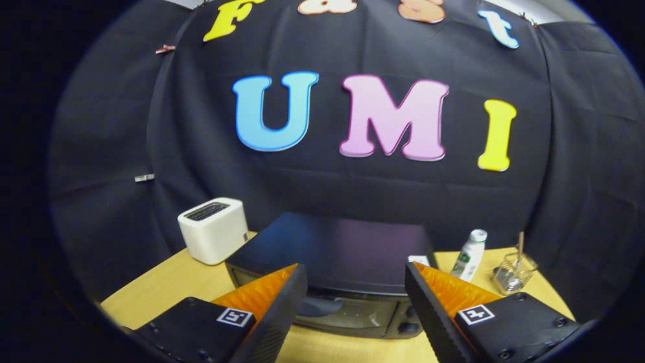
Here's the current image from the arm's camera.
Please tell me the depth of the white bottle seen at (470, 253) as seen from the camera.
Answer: I'd estimate 35.5 cm.
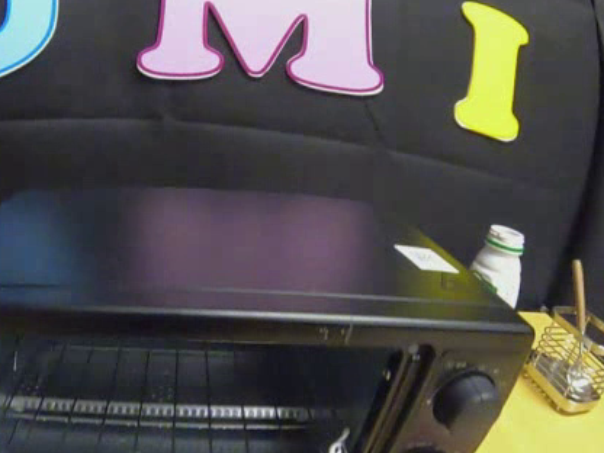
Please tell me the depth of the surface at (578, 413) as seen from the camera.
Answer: I'd estimate 46.3 cm.
